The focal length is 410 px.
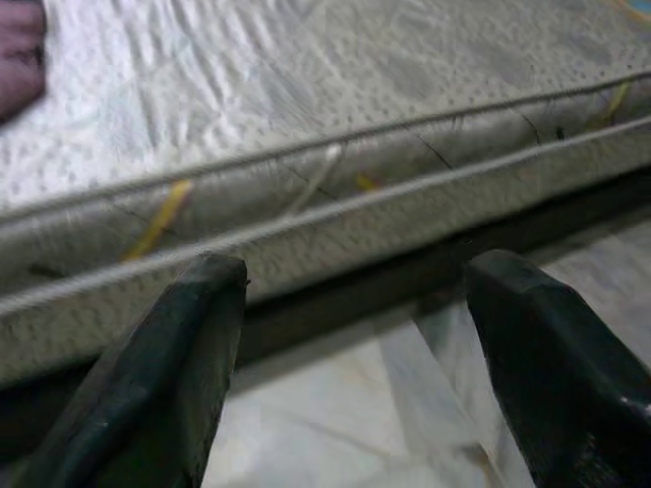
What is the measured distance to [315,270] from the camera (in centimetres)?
51.6

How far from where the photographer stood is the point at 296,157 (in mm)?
390

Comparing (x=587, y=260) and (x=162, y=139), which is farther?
(x=587, y=260)

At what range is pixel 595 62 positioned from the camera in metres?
0.563

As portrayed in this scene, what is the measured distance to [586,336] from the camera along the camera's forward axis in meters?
0.063

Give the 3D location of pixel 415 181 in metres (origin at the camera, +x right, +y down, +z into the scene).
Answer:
(0.099, -0.065, 0.460)

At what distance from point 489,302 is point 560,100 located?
1.717 ft

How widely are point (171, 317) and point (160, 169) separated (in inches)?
12.70

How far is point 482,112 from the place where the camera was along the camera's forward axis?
46.7 cm

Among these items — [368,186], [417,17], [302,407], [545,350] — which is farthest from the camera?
[302,407]

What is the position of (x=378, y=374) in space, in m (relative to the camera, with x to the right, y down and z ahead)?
(0.091, 0.235, 0.721)

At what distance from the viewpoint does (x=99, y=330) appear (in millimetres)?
411

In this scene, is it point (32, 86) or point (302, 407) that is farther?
point (302, 407)

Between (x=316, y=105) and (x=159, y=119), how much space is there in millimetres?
157

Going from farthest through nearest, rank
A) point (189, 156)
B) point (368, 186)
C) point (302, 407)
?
point (302, 407)
point (368, 186)
point (189, 156)

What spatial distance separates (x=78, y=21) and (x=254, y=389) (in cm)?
55.9

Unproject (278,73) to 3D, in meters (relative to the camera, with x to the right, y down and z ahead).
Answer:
(-0.054, -0.184, 0.457)

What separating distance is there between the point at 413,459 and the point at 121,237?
0.550m

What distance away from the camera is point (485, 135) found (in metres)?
0.472

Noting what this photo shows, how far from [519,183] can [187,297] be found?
58.9cm

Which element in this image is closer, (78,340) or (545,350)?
(545,350)

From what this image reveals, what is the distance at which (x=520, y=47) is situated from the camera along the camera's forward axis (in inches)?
22.01

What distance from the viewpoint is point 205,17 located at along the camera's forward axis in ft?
1.662
